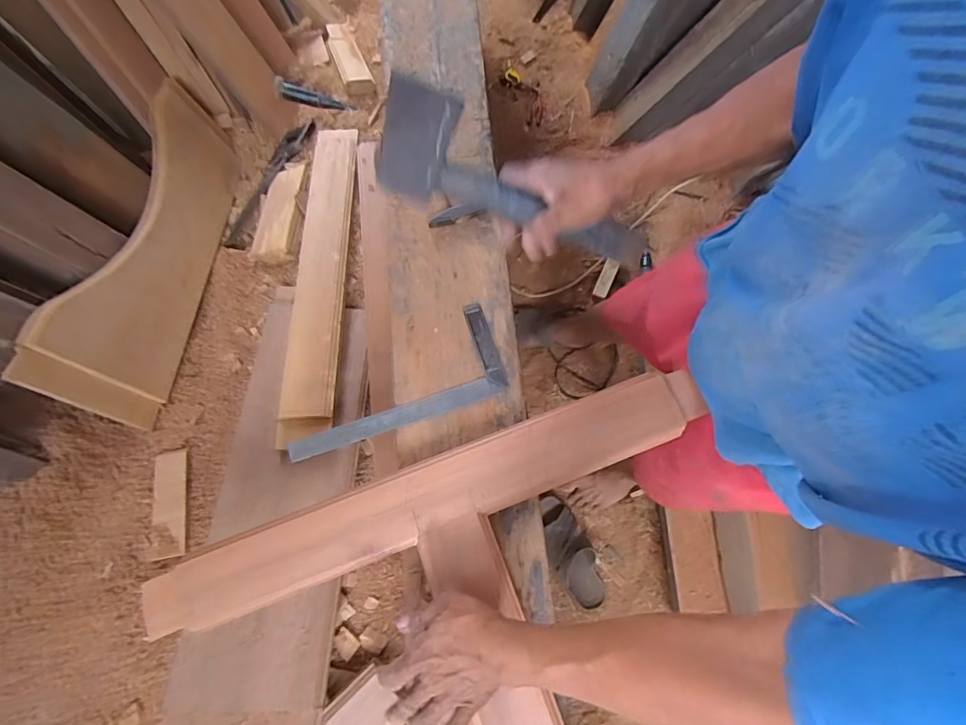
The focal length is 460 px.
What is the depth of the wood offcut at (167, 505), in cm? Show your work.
Edges: (169, 452), (167, 560)
Actual span ~ 16.2 cm
Apparent span = sqrt((169 - 167)**2 + (560 - 452)**2) = 108 px
Depth = focal length * actual span / apparent span = 460 * 16.2 / 108 = 69.0 cm
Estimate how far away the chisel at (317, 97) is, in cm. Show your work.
Edges: (275, 80), (353, 109)
Actual span ~ 19.2 cm
Apparent span = sqrt((353 - 275)**2 + (109 - 80)**2) = 83 px
Depth = focal length * actual span / apparent span = 460 * 19.2 / 83 = 106.4 cm
